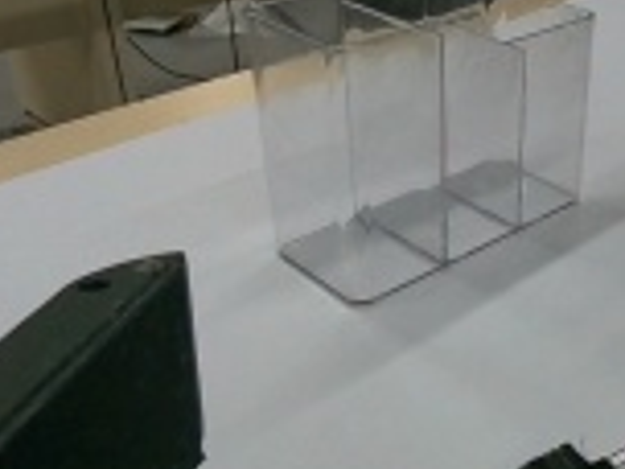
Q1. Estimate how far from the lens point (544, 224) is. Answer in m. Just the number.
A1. 0.38

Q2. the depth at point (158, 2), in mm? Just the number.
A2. 1825

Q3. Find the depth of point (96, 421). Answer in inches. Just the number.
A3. 3

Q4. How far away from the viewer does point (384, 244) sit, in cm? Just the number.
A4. 32

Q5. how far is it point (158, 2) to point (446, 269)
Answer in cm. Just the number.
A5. 158

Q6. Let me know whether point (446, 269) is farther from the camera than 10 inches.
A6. yes

